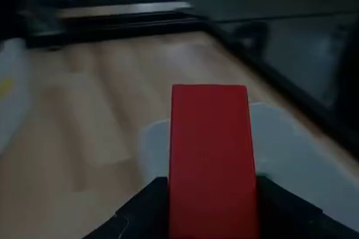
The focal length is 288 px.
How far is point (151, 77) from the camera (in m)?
0.45
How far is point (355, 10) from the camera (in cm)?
360.8
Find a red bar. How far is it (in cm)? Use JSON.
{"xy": [209, 157], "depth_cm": 10.1}
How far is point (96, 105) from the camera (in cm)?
38.4
